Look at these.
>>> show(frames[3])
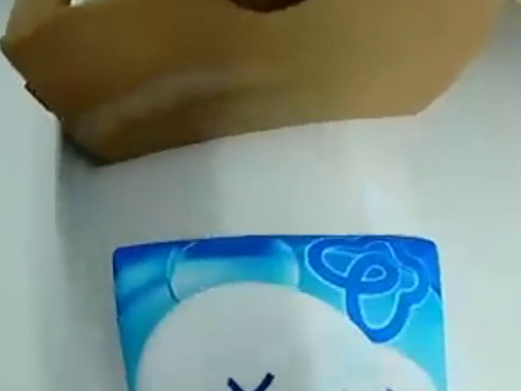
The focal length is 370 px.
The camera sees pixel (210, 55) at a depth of 11.2 cm.
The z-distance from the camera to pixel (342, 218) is 15.8 cm.
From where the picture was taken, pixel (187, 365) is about 7.8 cm away.
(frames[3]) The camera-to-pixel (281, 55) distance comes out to 11.8 cm.
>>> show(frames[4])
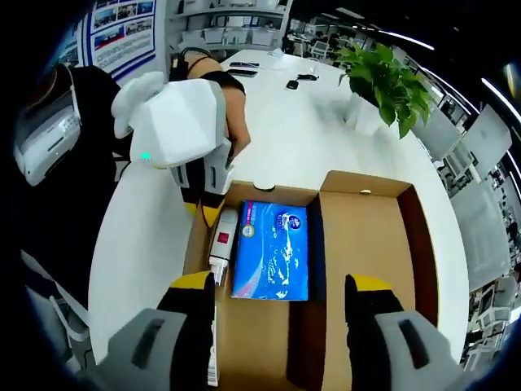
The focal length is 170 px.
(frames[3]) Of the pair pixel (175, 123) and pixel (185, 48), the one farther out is pixel (175, 123).
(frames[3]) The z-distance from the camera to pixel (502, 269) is 15.0 cm.
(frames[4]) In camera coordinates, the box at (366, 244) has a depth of 19.5 cm.
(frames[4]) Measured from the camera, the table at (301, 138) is 43.5 cm away.
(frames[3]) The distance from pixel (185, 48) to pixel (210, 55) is 0.9 cm.
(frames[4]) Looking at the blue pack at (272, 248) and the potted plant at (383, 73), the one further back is the potted plant.
